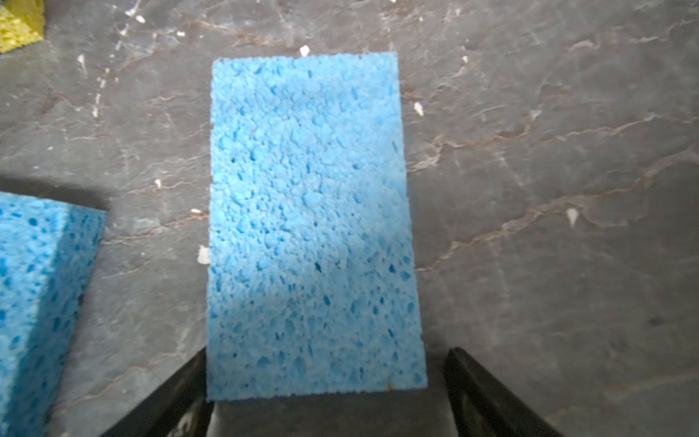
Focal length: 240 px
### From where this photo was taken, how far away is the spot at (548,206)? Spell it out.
Eleven centimetres.

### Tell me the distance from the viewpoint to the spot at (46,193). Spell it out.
Eleven centimetres.

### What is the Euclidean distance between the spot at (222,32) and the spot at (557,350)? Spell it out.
Twenty centimetres.

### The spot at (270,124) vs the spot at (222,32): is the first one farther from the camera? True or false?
False.

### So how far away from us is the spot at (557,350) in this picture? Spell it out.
Ten centimetres.

